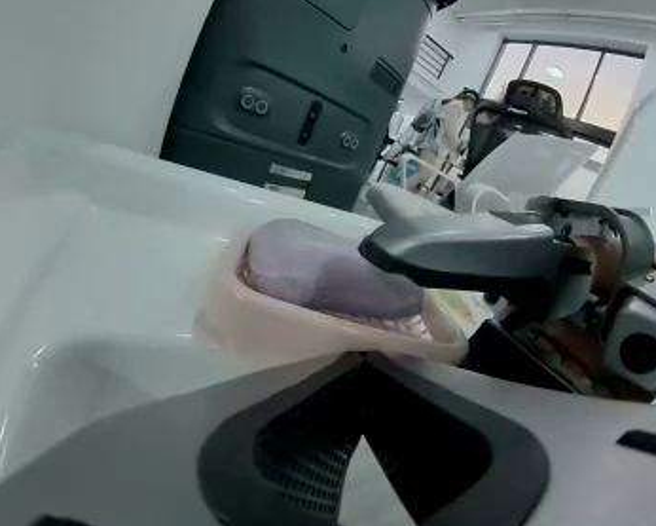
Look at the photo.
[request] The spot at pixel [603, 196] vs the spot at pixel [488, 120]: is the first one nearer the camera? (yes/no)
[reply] yes
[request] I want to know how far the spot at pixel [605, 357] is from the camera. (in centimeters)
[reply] approx. 9.4 centimeters
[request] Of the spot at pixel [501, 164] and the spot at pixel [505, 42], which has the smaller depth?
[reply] the spot at pixel [501, 164]
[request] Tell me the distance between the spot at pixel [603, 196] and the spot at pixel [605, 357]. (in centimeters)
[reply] approx. 24.3 centimeters
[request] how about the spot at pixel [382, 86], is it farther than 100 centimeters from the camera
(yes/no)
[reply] no
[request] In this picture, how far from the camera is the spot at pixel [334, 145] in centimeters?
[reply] approx. 56.1 centimeters
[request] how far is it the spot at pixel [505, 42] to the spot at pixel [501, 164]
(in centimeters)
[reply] approx. 650.1 centimeters
